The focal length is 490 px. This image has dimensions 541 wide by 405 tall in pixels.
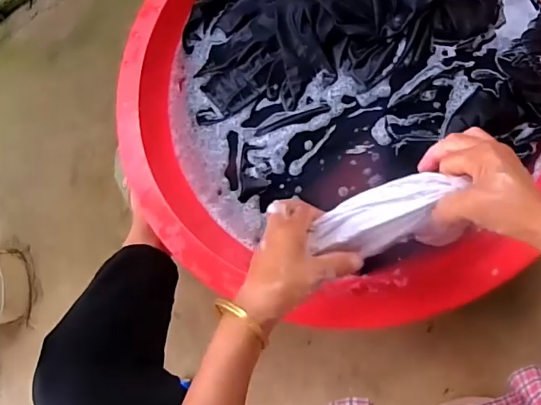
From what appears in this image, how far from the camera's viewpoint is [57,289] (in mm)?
941

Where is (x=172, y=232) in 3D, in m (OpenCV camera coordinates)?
(-0.135, 0.038, 0.662)

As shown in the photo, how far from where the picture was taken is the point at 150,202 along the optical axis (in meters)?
0.682

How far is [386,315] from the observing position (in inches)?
22.70

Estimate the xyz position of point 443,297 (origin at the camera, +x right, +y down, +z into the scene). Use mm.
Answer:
(208, 116, 563)

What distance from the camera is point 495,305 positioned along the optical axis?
67.3cm

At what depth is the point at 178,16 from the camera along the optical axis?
755mm

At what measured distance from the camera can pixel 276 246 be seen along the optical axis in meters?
0.434

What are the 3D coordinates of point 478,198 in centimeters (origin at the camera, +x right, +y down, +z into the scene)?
(16.1, -0.5, 36.0)

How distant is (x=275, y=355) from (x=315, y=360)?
7.0cm

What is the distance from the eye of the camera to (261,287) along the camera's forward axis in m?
0.408

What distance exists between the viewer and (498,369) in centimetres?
66.3

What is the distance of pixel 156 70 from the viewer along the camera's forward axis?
0.742 metres
